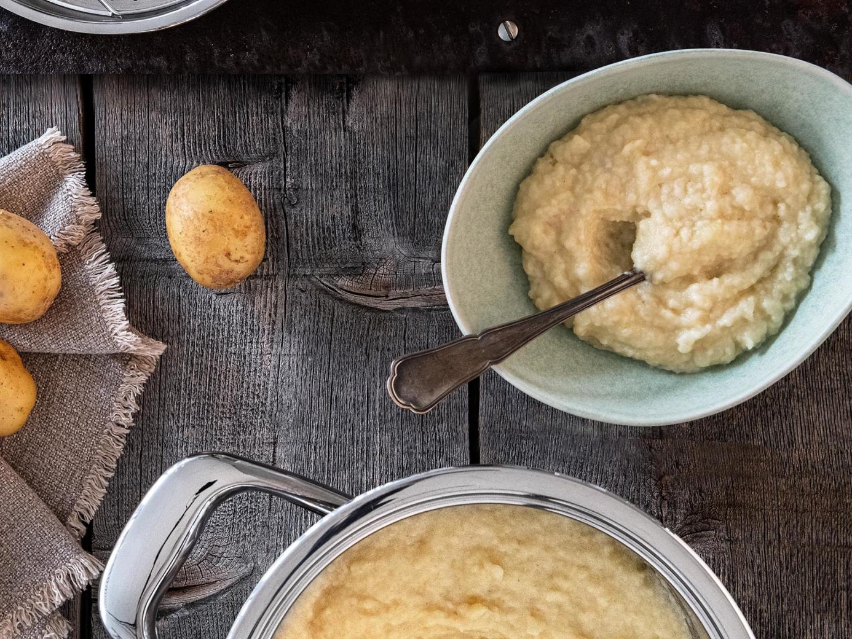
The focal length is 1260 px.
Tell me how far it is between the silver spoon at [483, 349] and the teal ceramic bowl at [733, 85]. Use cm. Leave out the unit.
16.2
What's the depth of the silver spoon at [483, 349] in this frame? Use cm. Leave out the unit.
54.3
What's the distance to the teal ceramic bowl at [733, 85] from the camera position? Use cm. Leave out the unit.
55.6
